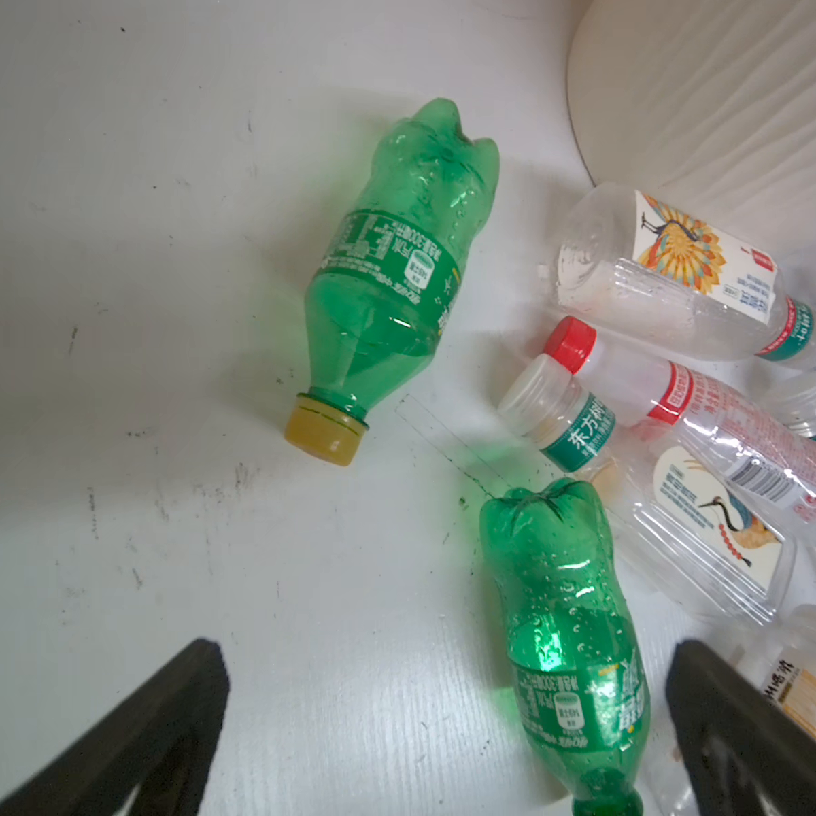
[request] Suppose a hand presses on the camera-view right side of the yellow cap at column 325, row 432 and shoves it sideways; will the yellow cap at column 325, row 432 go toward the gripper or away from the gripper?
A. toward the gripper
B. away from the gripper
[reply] B
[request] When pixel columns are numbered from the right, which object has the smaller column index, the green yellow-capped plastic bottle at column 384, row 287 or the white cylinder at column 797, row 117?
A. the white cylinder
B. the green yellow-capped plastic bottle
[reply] A
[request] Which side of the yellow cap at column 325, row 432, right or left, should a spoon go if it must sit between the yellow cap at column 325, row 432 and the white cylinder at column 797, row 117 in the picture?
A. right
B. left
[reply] A
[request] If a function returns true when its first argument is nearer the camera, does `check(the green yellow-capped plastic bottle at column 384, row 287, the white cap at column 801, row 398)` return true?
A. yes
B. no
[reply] A
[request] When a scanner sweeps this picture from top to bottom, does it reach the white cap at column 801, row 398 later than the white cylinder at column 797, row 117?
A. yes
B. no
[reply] A
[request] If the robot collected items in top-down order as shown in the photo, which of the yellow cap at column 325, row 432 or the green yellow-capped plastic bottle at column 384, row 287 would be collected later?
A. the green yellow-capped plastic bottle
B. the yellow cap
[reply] B
